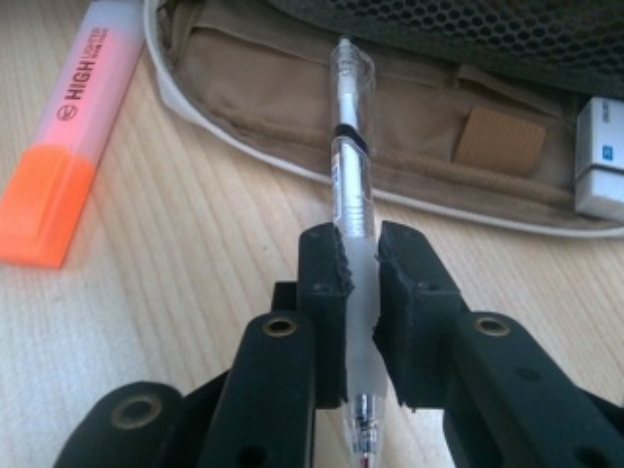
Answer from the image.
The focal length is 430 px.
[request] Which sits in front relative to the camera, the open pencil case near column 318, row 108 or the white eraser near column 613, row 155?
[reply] the white eraser
